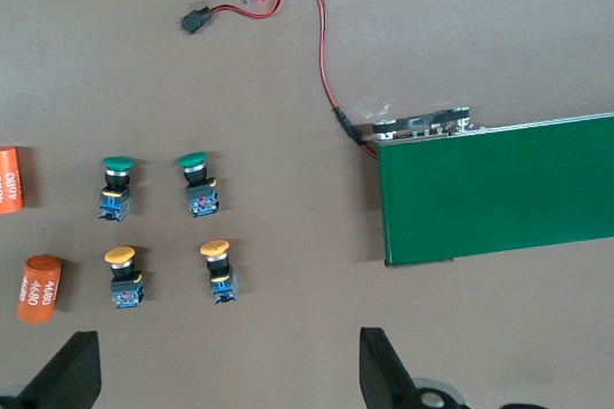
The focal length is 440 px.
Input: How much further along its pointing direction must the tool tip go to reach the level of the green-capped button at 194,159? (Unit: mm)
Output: 399
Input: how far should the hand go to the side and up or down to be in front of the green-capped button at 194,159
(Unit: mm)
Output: left: 73 and up: 44
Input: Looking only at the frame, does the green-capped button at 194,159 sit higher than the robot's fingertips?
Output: yes
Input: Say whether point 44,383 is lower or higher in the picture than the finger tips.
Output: lower
